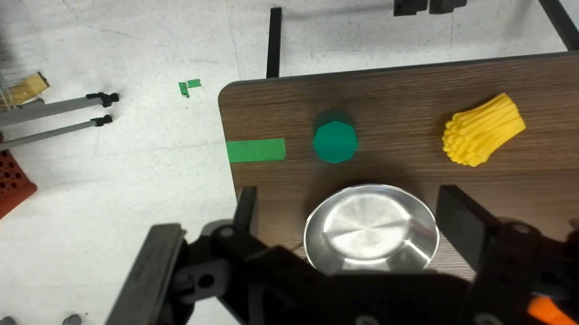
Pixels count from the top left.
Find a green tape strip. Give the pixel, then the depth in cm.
(256, 150), 34 cm

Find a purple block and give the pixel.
not in this picture

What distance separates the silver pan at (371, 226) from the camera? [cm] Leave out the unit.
36

